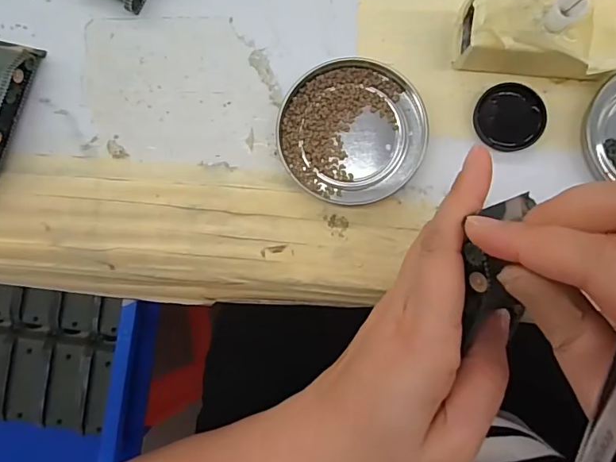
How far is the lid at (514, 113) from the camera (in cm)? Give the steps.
Edge pixels: (472, 117), (547, 117)
Actual span ≈ 4.0 cm
Apparent span = 547 − 472 = 75 px
Focal length ≈ 470 px
Distance = focal length × actual span / apparent span = 470 × 4.0 / 75 = 25.1 cm
